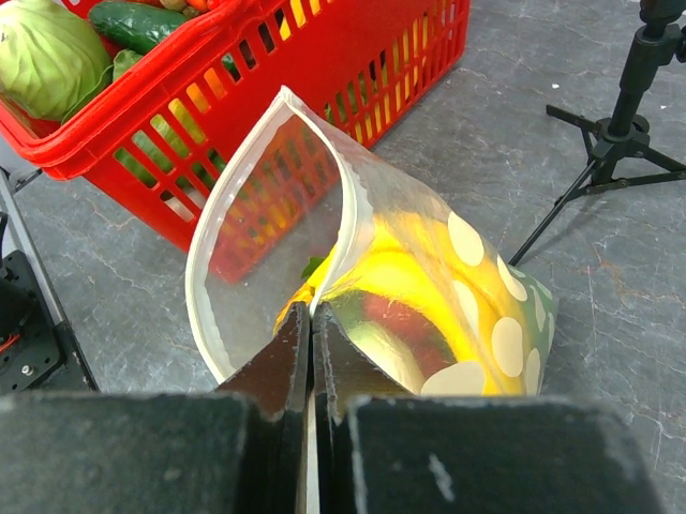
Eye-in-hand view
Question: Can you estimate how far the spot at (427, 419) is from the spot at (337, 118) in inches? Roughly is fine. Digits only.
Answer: 16

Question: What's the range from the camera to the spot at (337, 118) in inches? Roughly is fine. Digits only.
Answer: 17

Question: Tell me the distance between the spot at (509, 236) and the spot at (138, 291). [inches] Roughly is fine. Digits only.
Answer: 15

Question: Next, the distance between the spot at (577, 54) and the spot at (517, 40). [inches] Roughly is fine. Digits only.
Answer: 3

